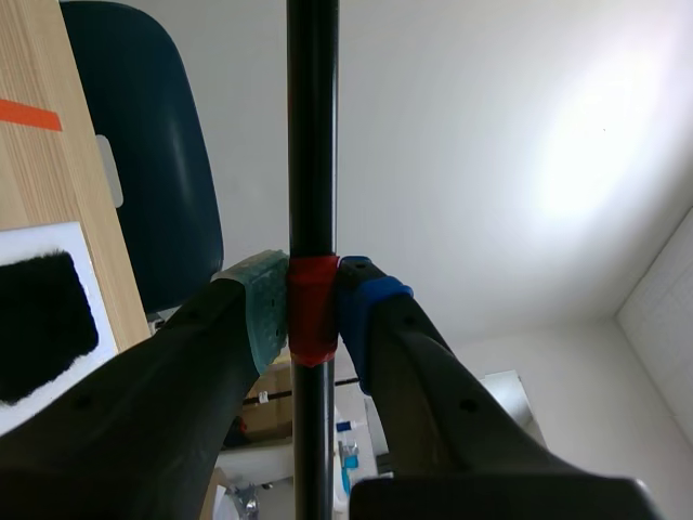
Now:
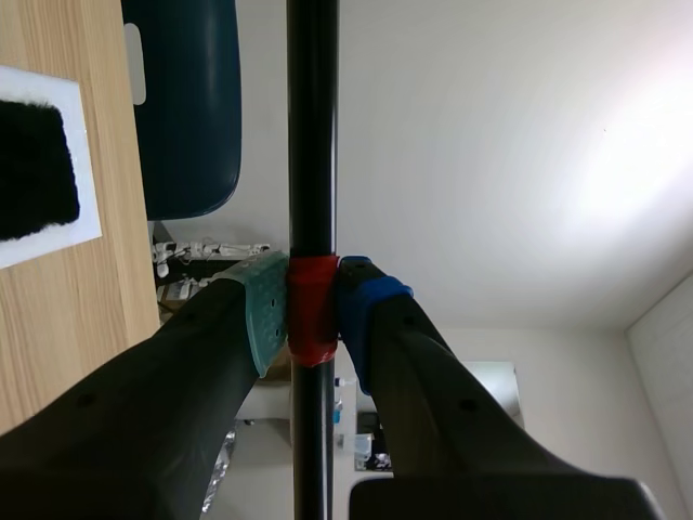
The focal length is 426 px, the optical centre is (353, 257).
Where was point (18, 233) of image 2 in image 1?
[53, 375]
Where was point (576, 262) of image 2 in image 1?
[553, 261]
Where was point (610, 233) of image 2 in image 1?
[578, 228]
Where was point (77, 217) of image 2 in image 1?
[97, 343]
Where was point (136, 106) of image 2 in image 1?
[118, 209]
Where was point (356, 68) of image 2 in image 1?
hidden
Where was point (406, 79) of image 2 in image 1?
[359, 126]
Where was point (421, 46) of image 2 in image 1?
[367, 94]
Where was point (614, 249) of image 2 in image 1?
[585, 242]
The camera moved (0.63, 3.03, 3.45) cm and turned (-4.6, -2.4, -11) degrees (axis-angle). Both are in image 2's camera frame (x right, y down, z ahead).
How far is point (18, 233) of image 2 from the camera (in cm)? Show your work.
Same point in image 1: (53, 375)
Lens distortion: small
With the camera's turn undone = (53, 375) rotated by (4.6, 2.4, 11) degrees = (70, 281)
Parallax in x = 70 - 18 = 52 px
Pixels from centre = 70 - 353 = -283 px
Depth = (focal length × move right - pixels from centre × move ahead) / parallax = (426 × 0.63 - (-283) × 3.45) / 52 = (268.38 - (-976.35)) / 52 = 1244.73 / 52 = 23.9 cm
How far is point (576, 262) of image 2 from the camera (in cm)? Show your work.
Same point in image 1: (553, 261)
Lens distortion: small
With the camera's turn undone = (553, 261) rotated by (4.6, 2.4, 11) degrees = (574, 267)
Parallax in y = 267 - 262 = 5 px, too small to triangulate
Depth ≈ 202.2 cm
